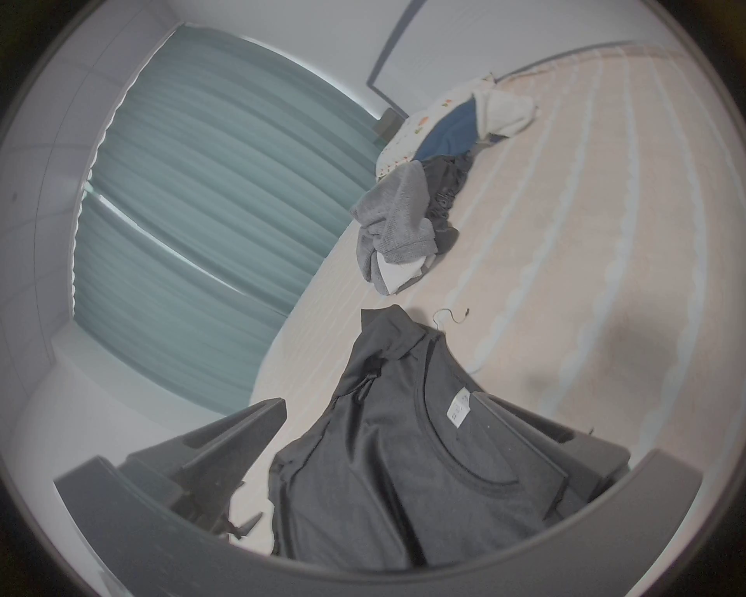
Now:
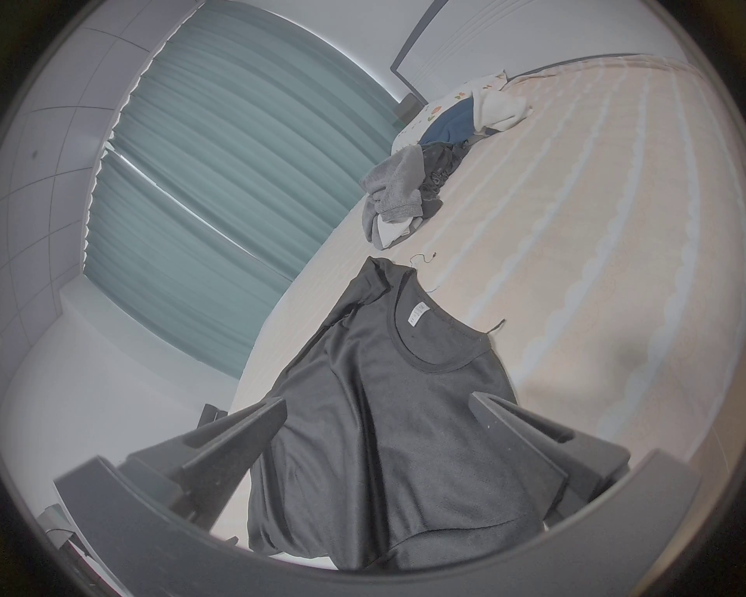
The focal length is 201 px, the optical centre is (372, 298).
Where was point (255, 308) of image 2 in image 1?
[252, 347]
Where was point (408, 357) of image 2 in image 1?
[455, 469]
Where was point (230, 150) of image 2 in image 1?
[209, 186]
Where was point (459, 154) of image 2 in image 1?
[463, 167]
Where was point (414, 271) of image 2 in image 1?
[441, 335]
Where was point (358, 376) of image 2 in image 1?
[387, 481]
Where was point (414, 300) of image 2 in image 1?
[451, 384]
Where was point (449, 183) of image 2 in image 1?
[460, 205]
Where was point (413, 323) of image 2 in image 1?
[456, 422]
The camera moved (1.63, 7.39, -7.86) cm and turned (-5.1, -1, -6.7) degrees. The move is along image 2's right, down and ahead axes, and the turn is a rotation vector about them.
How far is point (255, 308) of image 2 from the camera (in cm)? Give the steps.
Same point in image 1: (252, 347)
Lens distortion: too large to triangulate
Estimated depth ≈ 178.8 cm
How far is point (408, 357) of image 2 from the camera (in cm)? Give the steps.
Same point in image 1: (455, 469)
Lens distortion: too large to triangulate
Estimated depth ≈ 22.3 cm
